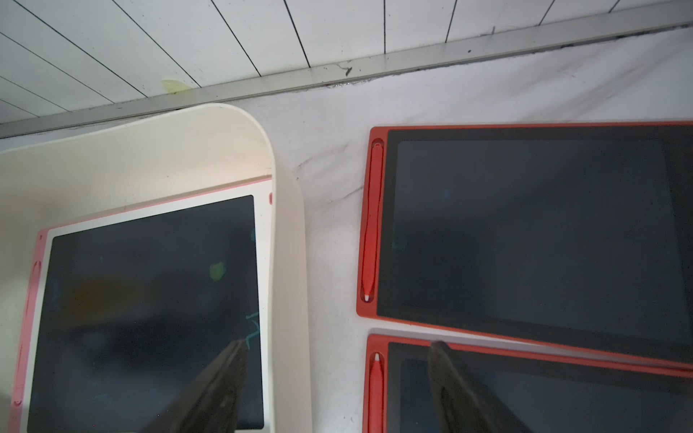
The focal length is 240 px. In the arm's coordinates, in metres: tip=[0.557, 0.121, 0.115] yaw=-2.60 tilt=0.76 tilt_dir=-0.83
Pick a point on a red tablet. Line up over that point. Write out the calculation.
Red tablet: at (525, 393)
Going straight down, the gripper lands at: (360, 324)
Gap right in the picture ≈ 0.102 m
Gap up in the picture ≈ -0.034 m
Picture right, in the arm's axes = (cos(yaw), sin(yaw)) = (cos(-2.60), sin(-2.60)) = (-0.857, -0.516)
Picture up, in the arm's axes = (-sin(yaw), cos(yaw)) = (0.516, -0.857)
Move = gap right × picture right + gap up × picture up = 0.102 × (-0.857, -0.516) + (-0.034) × (0.516, -0.857) = (-0.105, -0.023) m
New position = tip + move = (0.557, 0.121) + (-0.105, -0.023) = (0.452, 0.098) m
Length of the move = √((-0.105)² + (-0.023)²) = 0.107 m
Lined up to begin with (within 0.02 m)? 0.107 ≥ 0.02, so no
